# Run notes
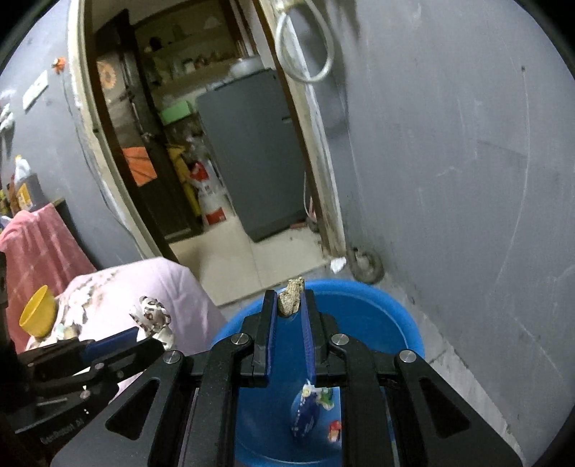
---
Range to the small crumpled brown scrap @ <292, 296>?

Approx. 5.2 inches

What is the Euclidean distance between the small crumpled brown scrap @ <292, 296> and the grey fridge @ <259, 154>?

Approx. 39.0 inches

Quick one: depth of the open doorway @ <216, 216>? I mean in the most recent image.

Approx. 62.8 inches

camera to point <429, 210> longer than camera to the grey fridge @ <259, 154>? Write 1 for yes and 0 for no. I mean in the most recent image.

0

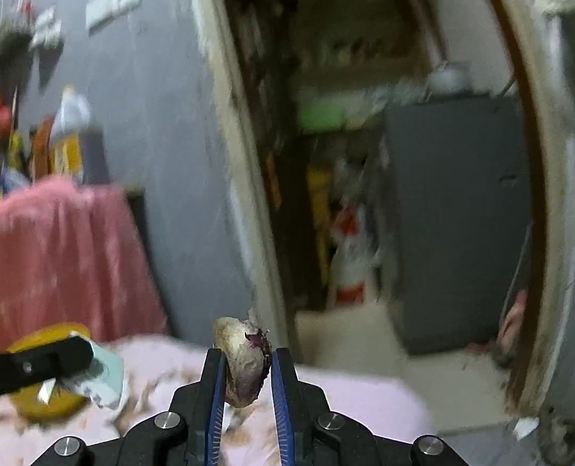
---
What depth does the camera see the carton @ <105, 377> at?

Approx. 5.6 inches

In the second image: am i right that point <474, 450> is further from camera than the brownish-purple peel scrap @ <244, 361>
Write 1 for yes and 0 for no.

1

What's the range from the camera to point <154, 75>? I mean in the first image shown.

Approx. 48.4 inches

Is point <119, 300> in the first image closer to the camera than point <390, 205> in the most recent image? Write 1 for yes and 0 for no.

1

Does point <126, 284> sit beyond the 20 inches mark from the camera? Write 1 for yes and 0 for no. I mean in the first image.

0

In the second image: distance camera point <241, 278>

Approx. 27.6 inches

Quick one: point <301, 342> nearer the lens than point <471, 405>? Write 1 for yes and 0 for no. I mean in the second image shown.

0

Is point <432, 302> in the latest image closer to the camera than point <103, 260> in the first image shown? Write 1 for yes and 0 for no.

0

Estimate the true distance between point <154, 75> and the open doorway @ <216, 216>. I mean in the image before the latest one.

Approx. 54.6 inches

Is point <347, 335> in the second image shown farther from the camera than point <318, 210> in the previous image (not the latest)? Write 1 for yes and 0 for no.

1

